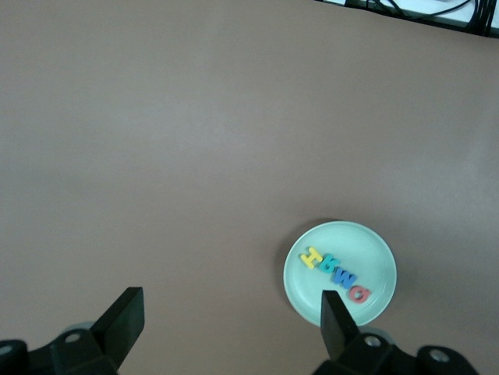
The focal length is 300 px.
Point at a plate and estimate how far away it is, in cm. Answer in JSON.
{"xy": [341, 257], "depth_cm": 55.7}
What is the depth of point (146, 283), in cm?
60.0
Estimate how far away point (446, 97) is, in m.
0.530
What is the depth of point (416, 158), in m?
0.540
